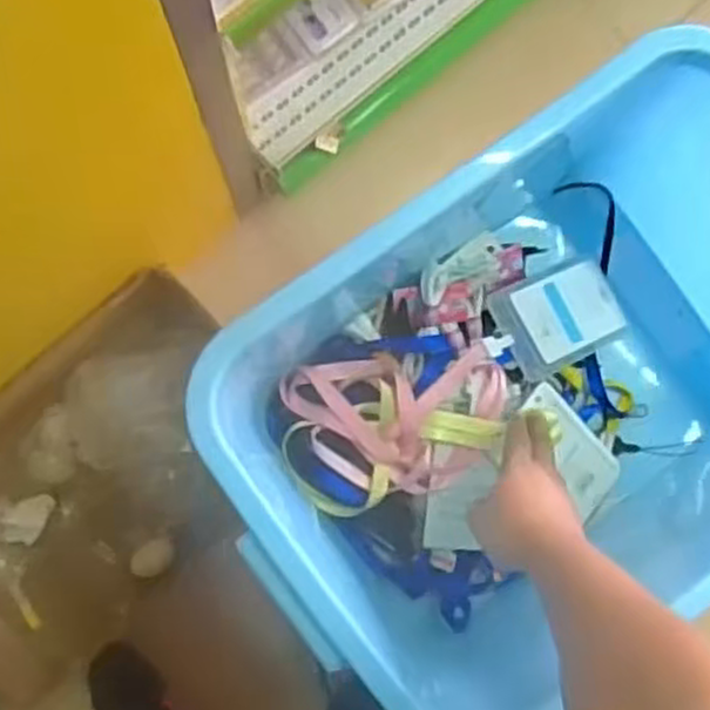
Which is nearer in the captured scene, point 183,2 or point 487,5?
point 183,2

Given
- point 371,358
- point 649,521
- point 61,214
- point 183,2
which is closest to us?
point 183,2

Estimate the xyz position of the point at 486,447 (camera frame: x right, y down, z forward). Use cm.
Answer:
(11.8, 8.4, 79.0)

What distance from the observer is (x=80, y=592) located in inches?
49.57

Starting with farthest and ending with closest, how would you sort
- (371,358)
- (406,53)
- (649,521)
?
(406,53) → (649,521) → (371,358)

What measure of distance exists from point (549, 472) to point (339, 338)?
22.2 cm

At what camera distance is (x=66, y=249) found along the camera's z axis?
3.454ft

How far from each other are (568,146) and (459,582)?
0.428 m

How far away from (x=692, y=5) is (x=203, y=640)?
129.5cm

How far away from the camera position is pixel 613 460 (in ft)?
2.709

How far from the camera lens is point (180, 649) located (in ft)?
4.143

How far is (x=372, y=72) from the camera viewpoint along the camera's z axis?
1.197 meters

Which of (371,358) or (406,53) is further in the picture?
(406,53)

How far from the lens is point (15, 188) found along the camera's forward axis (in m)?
0.953

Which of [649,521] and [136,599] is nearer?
[649,521]

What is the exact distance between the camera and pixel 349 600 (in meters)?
0.754

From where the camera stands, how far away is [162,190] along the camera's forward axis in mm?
1081

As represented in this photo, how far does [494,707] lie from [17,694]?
0.867 meters

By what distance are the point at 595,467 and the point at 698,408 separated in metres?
0.131

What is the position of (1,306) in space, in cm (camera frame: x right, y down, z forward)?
(-39.1, -5.2, 102.1)

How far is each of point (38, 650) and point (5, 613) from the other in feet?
0.227

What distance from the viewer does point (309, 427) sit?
2.563 feet

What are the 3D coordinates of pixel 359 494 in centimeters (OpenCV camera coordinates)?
(0.4, 12.2, 77.3)
